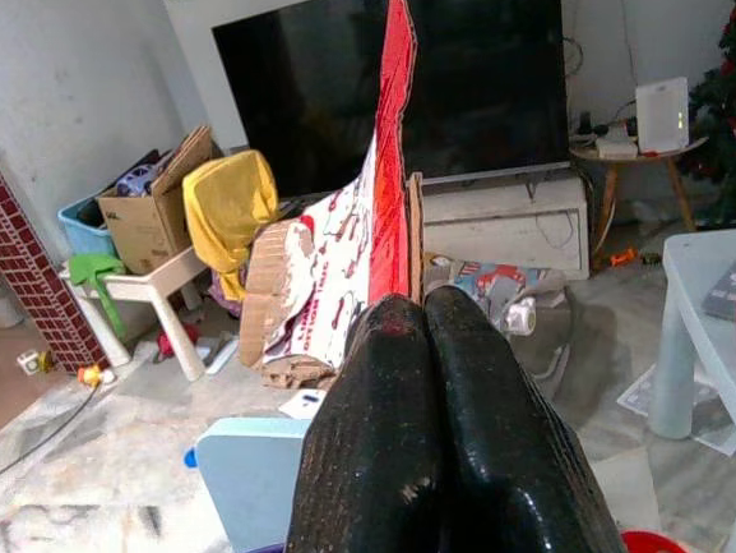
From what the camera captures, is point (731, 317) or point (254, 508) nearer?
point (254, 508)

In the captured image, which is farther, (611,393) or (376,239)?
(611,393)

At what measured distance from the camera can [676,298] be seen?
82.8 cm

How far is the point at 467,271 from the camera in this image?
142.8 cm

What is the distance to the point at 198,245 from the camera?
1.455 m

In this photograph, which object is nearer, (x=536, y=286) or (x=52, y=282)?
(x=536, y=286)

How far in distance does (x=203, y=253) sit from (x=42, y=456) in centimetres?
73.0

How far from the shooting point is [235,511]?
495 mm

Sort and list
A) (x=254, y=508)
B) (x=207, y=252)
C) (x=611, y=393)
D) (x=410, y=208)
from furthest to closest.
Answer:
1. (x=207, y=252)
2. (x=611, y=393)
3. (x=254, y=508)
4. (x=410, y=208)

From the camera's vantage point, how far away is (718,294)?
73.6cm

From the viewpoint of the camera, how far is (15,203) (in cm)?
156.1

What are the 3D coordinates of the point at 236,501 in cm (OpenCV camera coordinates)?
(-12.5, 21.3, 48.9)

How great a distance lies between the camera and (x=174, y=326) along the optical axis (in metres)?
1.528

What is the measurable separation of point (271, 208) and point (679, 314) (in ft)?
3.706

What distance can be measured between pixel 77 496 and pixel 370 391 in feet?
4.996

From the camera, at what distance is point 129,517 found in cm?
118.8

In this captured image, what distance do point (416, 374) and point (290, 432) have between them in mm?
399

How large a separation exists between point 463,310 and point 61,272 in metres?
1.857

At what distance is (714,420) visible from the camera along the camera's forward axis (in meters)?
1.046

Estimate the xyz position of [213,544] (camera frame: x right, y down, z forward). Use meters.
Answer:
(-0.320, 0.555, 1.071)

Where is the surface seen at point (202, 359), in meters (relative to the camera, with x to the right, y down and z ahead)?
(-0.532, 0.266, 1.661)

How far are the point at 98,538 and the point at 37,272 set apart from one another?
851mm

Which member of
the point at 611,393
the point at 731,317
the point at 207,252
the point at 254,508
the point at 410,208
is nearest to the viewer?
the point at 410,208
